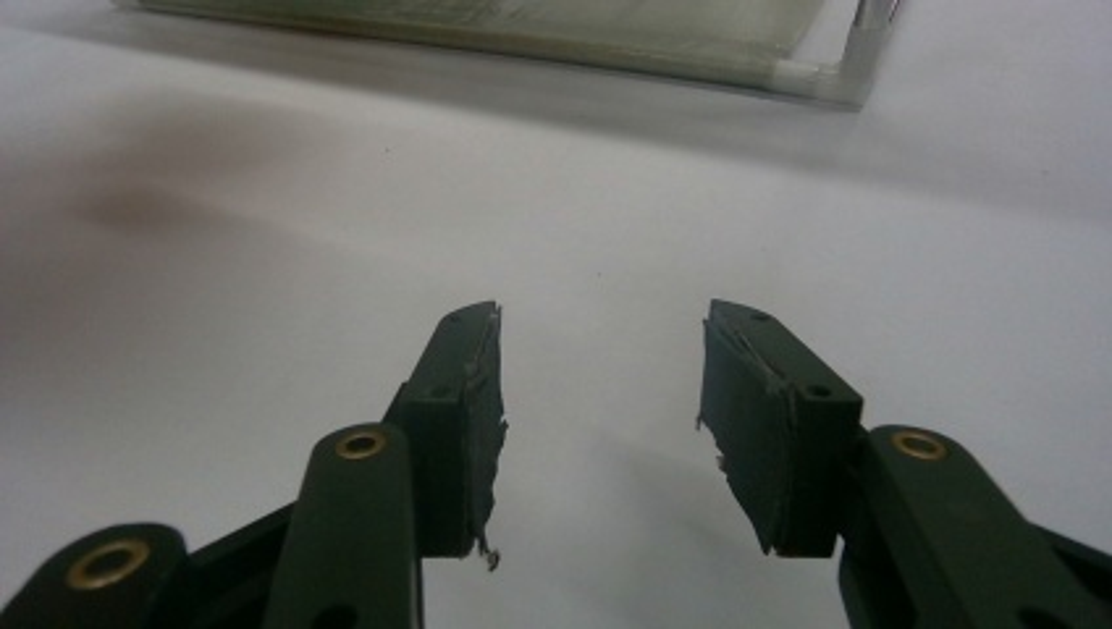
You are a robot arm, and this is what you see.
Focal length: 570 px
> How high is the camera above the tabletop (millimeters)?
132 millimeters
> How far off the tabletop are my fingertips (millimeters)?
39 millimeters
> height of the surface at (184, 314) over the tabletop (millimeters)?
0 millimeters
